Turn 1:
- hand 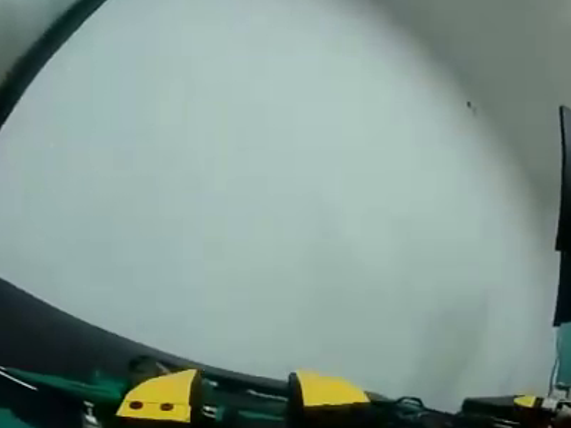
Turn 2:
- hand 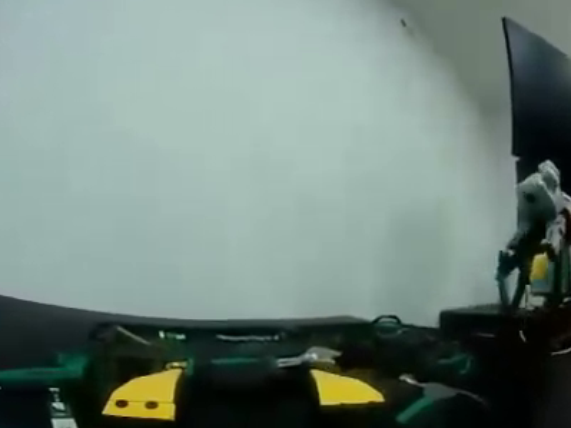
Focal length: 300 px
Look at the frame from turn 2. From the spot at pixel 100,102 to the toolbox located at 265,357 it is 58 cm.
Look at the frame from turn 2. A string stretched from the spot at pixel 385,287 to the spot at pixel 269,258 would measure 50 cm.
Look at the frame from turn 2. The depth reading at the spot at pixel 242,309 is 68 cm.
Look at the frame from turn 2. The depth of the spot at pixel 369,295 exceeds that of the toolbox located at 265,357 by 68 cm.
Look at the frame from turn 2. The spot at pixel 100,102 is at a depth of 52 cm.
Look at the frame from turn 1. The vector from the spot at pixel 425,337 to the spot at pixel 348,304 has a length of 41 cm.
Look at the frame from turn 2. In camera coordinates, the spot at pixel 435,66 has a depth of 148 cm.
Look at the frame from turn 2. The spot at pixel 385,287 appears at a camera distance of 101 cm.
